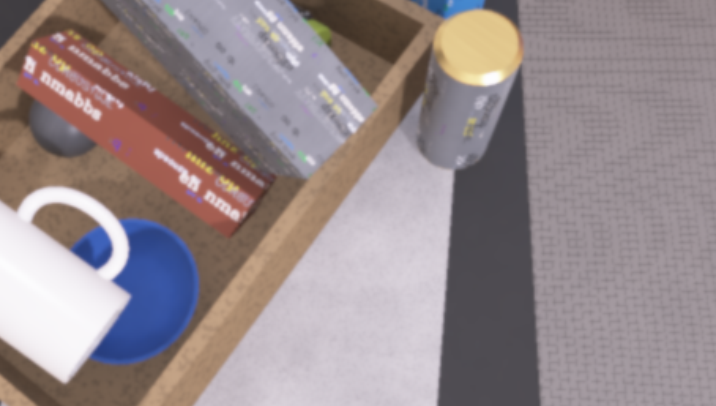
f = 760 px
Could you work out the distance between the box near (x=234, y=40) and the point at (x=508, y=119)? around 260 mm
Depth estimate for the point at (x=111, y=49), please. around 618 mm
What is the depth separation between the box near (x=234, y=40) and the point at (x=136, y=354), the farther of the two? around 88 mm
What distance is there between the point at (x=111, y=49) and the point at (x=136, y=354)? around 264 mm
Is the point at (x=511, y=3) set back farther from the camera than the point at (x=346, y=373)? Answer yes or no. yes
For the point at (x=499, y=49) and the point at (x=508, y=119), which is farther from the camera? the point at (x=508, y=119)
